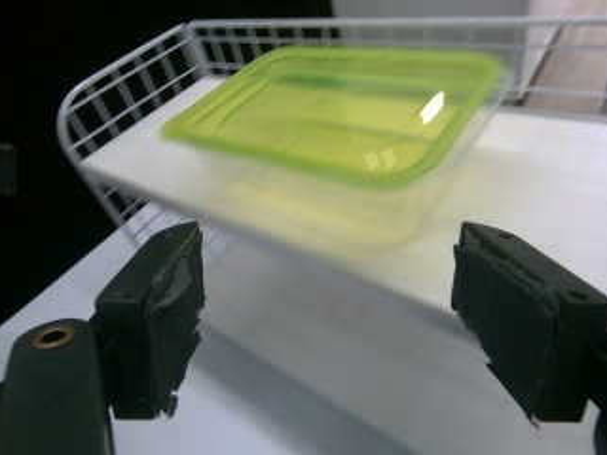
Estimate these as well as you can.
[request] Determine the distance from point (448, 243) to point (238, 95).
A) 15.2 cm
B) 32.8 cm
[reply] A
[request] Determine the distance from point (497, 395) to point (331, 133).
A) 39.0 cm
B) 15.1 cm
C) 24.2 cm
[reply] C
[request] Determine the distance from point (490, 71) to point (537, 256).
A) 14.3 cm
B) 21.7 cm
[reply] A
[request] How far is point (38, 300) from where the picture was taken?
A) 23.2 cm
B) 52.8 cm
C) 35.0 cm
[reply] B
